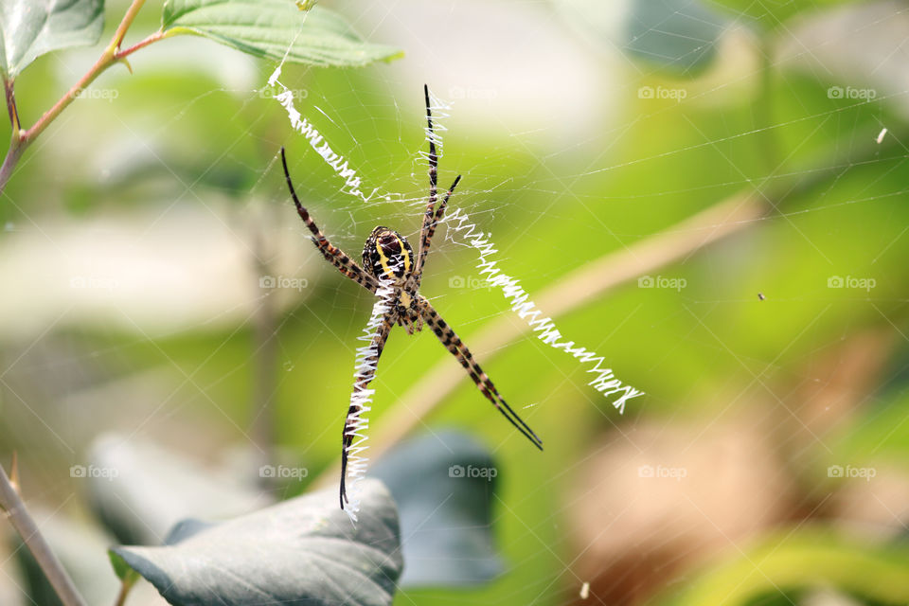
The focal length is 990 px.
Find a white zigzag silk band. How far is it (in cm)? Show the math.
Location: (365, 396)
Endpoints: (351, 521), (382, 282)
Size in pixels = sqrt((382 - 351)^2 + (521 - 282)^2) = 241 px
Actual size ≈ 3.2 cm
Distance = focal length * actual size / size in pixels = 990 * 3.2 / 241 = 13.1 cm
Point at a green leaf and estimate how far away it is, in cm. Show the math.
Location: (444, 508)
Endpoints: (431, 435), (457, 584)
Size in pixels = sqrt((457 - 431)^2 + (584 - 435)^2) = 151 px
Actual size ≈ 2.2 cm
Distance = focal length * actual size / size in pixels = 990 * 2.2 / 151 = 14.4 cm
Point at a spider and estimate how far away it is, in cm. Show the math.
Location: (406, 294)
Endpoints: (347, 501), (423, 89)
Size in pixels = sqrt((423 - 347)^2 + (501 - 89)^2) = 419 px
Actual size ≈ 5.5 cm
Distance = focal length * actual size / size in pixels = 990 * 5.5 / 419 = 13.0 cm
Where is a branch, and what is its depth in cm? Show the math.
Location: (560, 306)
Endpoints: (313, 484), (753, 192)
Size in pixels = sqrt((753 - 313)^2 + (484 - 192)^2) = 528 px
Actual size ≈ 8.2 cm
Distance = focal length * actual size / size in pixels = 990 * 8.2 / 528 = 15.4 cm
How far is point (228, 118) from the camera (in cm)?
15.5
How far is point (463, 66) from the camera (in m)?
0.16
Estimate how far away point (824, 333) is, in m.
0.18
